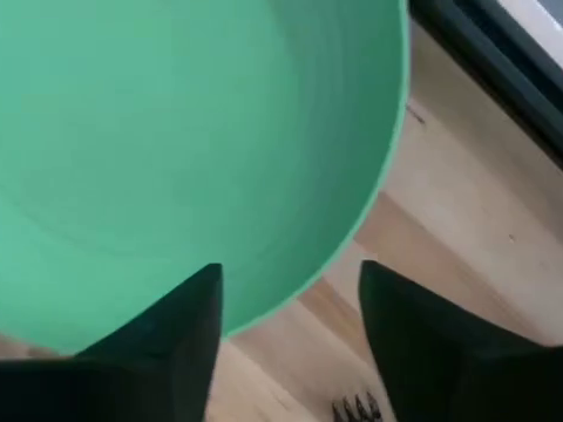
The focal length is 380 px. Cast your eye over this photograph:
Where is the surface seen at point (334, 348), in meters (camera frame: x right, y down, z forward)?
(0.028, 0.073, 0.203)

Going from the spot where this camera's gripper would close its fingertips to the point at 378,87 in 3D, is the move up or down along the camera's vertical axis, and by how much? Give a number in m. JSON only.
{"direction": "up", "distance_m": 0.067}

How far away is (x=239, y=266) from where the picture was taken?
17.9 cm

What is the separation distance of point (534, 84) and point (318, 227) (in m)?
0.117

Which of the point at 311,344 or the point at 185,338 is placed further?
the point at 311,344

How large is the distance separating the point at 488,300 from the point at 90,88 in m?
0.228

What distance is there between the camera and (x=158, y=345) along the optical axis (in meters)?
0.059

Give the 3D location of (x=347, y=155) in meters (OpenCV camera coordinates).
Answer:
(0.027, -0.023, 0.159)

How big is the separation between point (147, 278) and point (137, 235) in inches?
0.92

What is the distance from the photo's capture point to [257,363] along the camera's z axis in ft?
0.667

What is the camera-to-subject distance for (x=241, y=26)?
0.590 ft

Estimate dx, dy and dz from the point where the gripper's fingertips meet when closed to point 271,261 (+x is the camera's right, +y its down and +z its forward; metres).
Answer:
(-0.007, 0.004, 0.062)

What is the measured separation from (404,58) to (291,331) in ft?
0.457

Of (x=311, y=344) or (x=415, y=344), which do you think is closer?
(x=415, y=344)

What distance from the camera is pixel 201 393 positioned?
7.8cm

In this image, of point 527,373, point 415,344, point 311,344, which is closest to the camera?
point 527,373

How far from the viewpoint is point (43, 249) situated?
0.626 ft

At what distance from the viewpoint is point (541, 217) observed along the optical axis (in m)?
0.194

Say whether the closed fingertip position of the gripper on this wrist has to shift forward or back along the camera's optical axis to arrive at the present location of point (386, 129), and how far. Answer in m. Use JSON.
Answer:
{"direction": "forward", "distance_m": 0.037}

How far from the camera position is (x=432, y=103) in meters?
0.186

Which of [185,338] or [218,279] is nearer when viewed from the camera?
[185,338]

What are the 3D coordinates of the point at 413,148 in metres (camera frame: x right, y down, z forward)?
(0.063, -0.030, 0.189)

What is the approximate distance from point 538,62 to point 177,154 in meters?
0.170

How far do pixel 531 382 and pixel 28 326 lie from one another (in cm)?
19.1

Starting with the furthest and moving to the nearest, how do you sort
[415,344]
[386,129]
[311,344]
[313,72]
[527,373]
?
[311,344], [313,72], [386,129], [415,344], [527,373]

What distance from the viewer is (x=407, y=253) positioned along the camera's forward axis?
0.644 feet

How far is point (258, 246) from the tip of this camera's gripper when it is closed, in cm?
7.1
